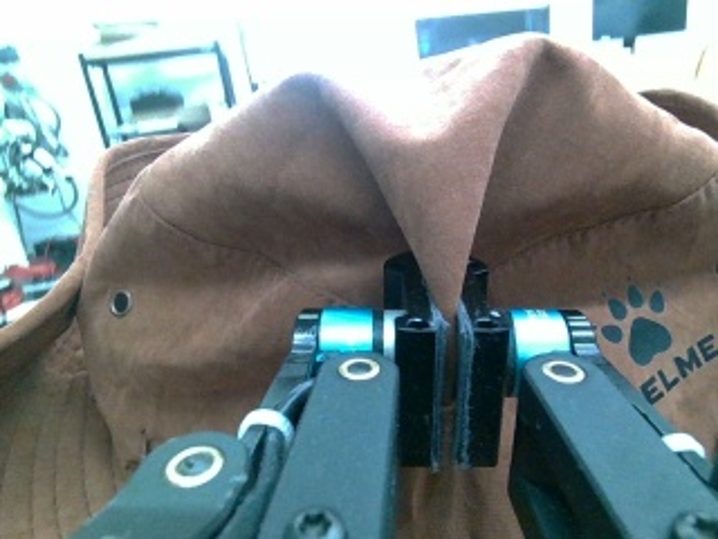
[request] From this vantage point, how far off is the brown hat at (245, 259)?
[reply] roughly 13.9 cm
[request] Pixel (48, 214) or pixel (169, 322), farther from camera?
[reply] pixel (48, 214)
[request] How much distance lies between pixel (48, 214) and the brown hat at (245, 259), point to point?
[reply] roughly 302.1 cm
[request] how far away is pixel (342, 407) from the camera in this shot
[reply] roughly 6.5 cm
